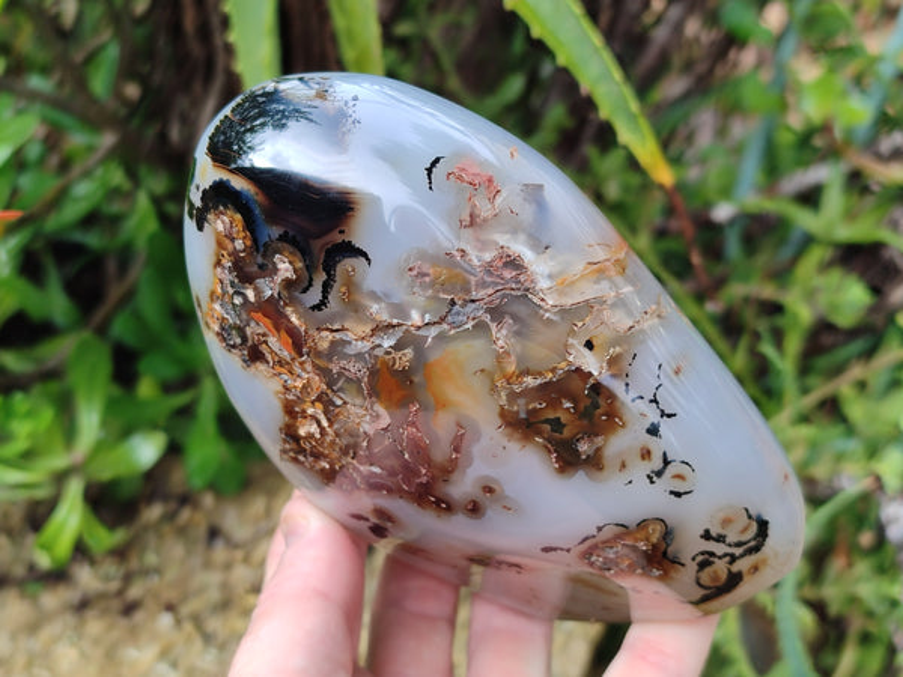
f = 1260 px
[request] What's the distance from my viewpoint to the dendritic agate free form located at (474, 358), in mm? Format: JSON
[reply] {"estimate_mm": 226}
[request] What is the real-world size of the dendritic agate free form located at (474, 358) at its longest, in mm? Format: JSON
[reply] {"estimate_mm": 130}
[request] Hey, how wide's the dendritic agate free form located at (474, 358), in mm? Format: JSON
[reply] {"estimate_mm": 73}
